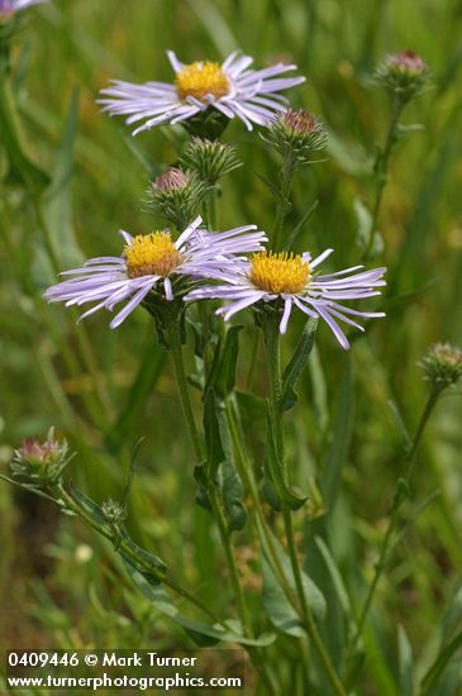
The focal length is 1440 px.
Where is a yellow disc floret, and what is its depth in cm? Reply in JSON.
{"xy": [279, 272], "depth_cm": 30.1}
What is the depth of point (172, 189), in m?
0.307
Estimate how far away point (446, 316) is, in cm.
53.8
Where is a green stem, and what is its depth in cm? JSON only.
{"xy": [395, 513], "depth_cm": 34.0}
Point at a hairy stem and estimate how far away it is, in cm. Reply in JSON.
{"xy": [382, 171], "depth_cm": 38.3}
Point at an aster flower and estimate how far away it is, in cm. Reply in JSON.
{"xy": [153, 267], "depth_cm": 29.8}
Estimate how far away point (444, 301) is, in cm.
54.7
